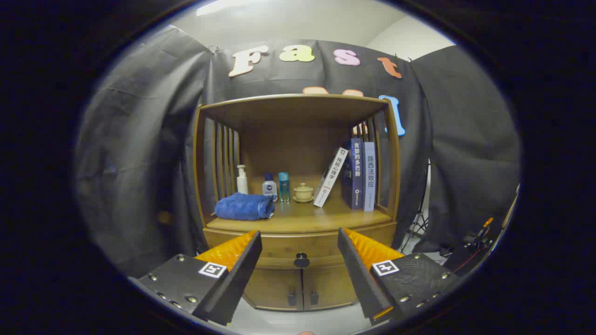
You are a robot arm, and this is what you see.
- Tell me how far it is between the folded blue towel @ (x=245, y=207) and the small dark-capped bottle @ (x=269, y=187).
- The small dark-capped bottle @ (x=269, y=187) lies at a distance from the folded blue towel @ (x=245, y=207) of about 21.6 centimetres.
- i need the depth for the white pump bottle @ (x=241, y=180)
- The white pump bottle @ (x=241, y=180) is at a depth of 57.3 centimetres.
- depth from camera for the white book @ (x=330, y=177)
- Seen from the camera, the white book @ (x=330, y=177) lies at a depth of 52.4 centimetres.
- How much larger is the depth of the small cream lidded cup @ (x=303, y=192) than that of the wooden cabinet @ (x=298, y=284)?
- Relative to the wooden cabinet @ (x=298, y=284), the small cream lidded cup @ (x=303, y=192) is further back by 24.4 centimetres.
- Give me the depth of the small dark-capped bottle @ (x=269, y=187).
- The depth of the small dark-capped bottle @ (x=269, y=187) is 61.2 centimetres.
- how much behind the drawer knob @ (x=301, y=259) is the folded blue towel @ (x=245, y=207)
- Along the optical axis, the folded blue towel @ (x=245, y=207) is offset behind the drawer knob @ (x=301, y=259) by 8.8 centimetres.
